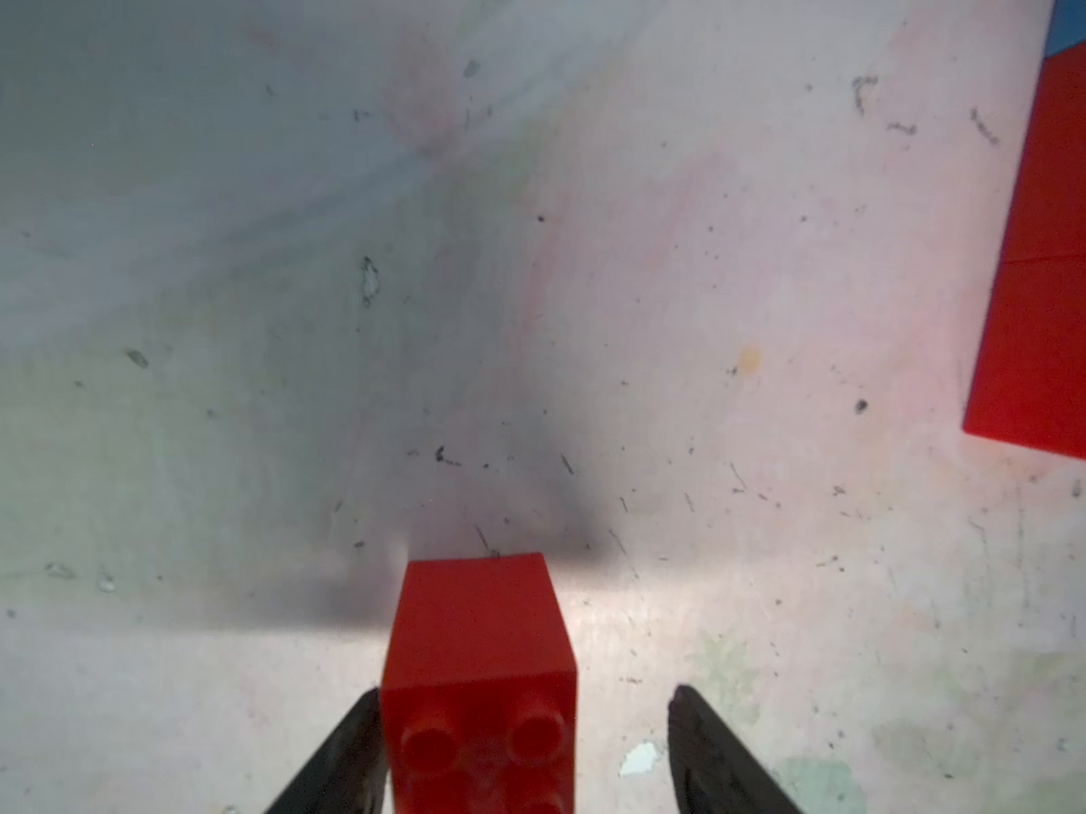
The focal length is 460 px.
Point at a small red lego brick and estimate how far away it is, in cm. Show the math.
Position in the image: (482, 676)
Edge pixels: (381, 684), (576, 684)
Apparent size = 576 - 381 = 195 px
Real size: about 3.1 cm
Distance from the camera = focal length * real size / apparent size = 460 * 3.1 / 195 = 7.3 cm
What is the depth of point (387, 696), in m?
0.072
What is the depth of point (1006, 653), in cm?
13.3
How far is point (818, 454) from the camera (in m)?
0.110
